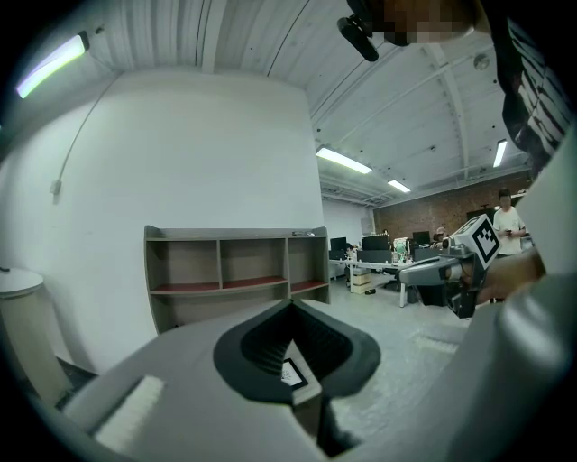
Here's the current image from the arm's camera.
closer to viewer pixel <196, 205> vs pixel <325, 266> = Pixel <196, 205>.
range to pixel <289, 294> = 63 cm.
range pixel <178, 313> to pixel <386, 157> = 368 cm.
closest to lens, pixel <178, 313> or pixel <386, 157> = Pixel <178, 313>.
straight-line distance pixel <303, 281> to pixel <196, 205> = 73 cm.
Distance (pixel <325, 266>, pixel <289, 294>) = 27 cm.
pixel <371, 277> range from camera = 373 cm.
